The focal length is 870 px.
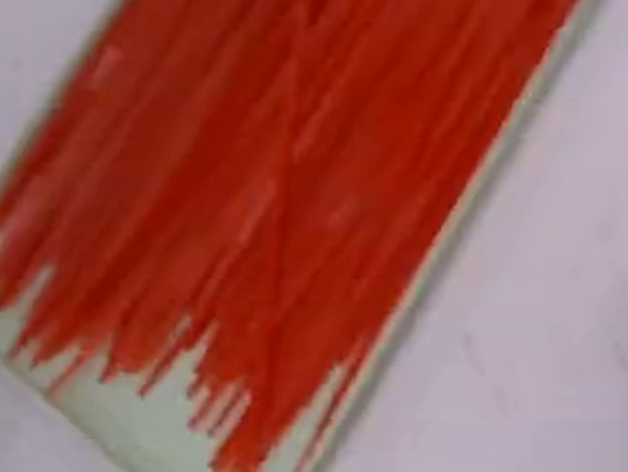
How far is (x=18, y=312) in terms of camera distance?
47.4 centimetres

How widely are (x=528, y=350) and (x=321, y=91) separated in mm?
163

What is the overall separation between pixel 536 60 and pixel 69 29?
29.7cm

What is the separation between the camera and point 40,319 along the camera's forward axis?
1.519 ft

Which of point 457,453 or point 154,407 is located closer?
point 457,453

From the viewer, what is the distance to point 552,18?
1.267 feet

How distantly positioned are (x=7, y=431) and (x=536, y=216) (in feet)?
0.949

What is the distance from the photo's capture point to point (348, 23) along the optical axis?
0.434 meters

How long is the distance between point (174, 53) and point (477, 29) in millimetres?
173

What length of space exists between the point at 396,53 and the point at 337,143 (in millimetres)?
53

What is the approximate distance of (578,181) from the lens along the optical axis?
36.7 centimetres

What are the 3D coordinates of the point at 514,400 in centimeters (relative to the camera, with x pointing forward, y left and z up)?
(34.8, -8.1, -6.7)

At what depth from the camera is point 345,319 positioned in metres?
0.386

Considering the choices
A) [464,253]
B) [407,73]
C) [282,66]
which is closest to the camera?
[464,253]

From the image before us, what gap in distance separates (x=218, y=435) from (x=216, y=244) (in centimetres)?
9.2

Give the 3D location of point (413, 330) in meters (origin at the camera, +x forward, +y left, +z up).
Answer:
(0.377, -0.044, -0.041)

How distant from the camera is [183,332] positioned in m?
0.421

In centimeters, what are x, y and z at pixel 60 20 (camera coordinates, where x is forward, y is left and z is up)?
(54.1, 15.9, 13.5)

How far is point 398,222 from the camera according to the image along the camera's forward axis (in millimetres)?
389

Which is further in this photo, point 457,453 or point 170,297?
point 170,297

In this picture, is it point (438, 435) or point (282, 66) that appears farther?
point (282, 66)

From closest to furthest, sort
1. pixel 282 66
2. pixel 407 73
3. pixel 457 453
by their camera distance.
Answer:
pixel 457 453 < pixel 407 73 < pixel 282 66

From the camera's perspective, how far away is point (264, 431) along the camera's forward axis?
1.268 feet
